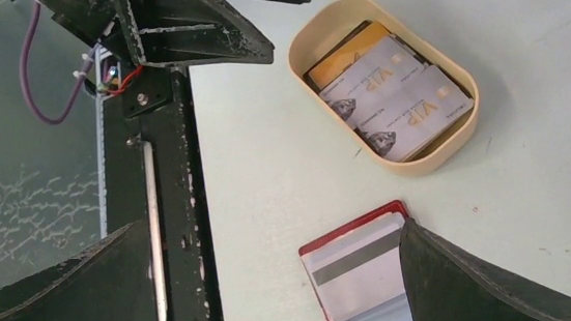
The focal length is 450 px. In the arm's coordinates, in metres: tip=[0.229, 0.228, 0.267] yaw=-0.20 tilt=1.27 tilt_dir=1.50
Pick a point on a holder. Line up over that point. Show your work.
Holder: pixel (363, 318)
Where the gripper would land: (390, 298)
Error right in the picture ≈ -0.023 m
Error up in the picture ≈ -0.015 m
Picture right, in the arm's axes = (cos(yaw), sin(yaw)) = (cos(-0.20), sin(-0.20)) = (0.980, -0.199)
Picture up, in the arm's axes = (-sin(yaw), cos(yaw)) = (0.199, 0.980)
Move = error right × picture right + error up × picture up = -0.023 × (0.980, -0.199) + (-0.015) × (0.199, 0.980) = (-0.026, -0.010) m
Goal = tip + move = (0.229, 0.228) + (-0.026, -0.010) = (0.203, 0.218) m
Distance to move = √((-0.026)² + (-0.010)²) = 0.028 m
Lined up already (within 0.02 m)? 0.028 ≥ 0.02, so no
